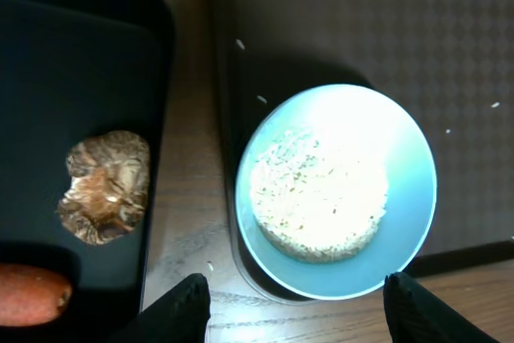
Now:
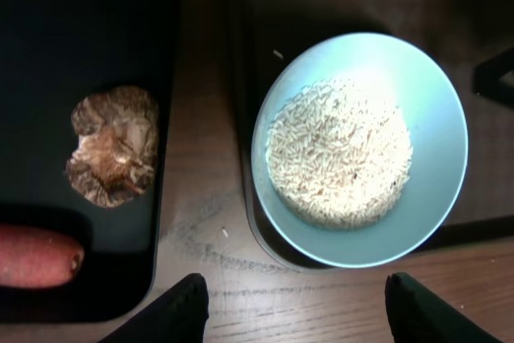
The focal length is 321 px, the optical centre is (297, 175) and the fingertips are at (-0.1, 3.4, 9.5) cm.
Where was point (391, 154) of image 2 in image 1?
[368, 189]
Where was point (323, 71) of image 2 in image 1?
[304, 116]
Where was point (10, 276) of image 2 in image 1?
out of view
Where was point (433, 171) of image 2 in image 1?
[406, 204]
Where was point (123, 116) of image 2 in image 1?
[116, 159]
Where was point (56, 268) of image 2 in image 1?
[43, 306]
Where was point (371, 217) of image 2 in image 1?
[350, 249]
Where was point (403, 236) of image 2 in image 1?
[380, 266]
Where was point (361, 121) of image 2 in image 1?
[340, 160]
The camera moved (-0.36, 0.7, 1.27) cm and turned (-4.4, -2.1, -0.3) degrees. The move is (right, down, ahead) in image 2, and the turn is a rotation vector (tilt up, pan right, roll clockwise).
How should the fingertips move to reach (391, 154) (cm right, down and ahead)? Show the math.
Match in image 1: (368, 189)
Lens distortion: small
Corrected for the turn = (368, 189) rotated by (4.4, 2.1, 0.3) degrees = (380, 165)
Disparity in x = 380 - 391 = -11 px
Pixels from centre = 380 - 297 = 83 px
Depth = (focal length * move right - pixels from centre * move ahead) / disparity = (321 * (-0.36) - 83 * 1.27) / (-11) = (-115.56 - 105.41) / (-11) = -220.97 / (-11) = 20.1 cm
Right of the camera = (x - centre x) * depth / focal length = (391 - 297) * 20.1 / 321 = 5.9 cm
Down from the camera = (y - centre y) * depth / focal length = (154 - 175) * 20.1 / 321 = -1.3 cm
Offset = (right, down, depth) - fingertips = (5.9, -1.3, 20.1) - (-0.1, 3.4, 9.5) = (6.0, -4.7, 10.6) cm
Between the fingers? no
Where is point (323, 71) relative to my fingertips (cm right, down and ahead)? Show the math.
Match in image 1: (304, 116)
Lens distortion: small
Corrected for the turn = (304, 116) rotated by (4.4, 2.1, 0.3) degrees = (316, 90)
Disparity in y = 90 - 71 = 19 px
Pixels from centre = 90 - 175 = -85 px
Depth = (focal length * move down - pixels from centre * move ahead) / disparity = (321 * 0.7 - (-85) * 1.27) / 19 = (224.7 - (-107.95)) / 19 = 332.65 / 19 = 17.5 cm
Right of the camera = (x - centre x) * depth / focal length = (323 - 297) * 17.5 / 321 = 1.4 cm
Down from the camera = (y - centre y) * depth / focal length = (71 - 175) * 17.5 / 321 = -5.7 cm
Offset = (right, down, depth) - fingertips = (1.4, -5.7, 17.5) - (-0.1, 3.4, 9.5) = (1.5, -9.1, 8.0) cm
Between the fingers? no
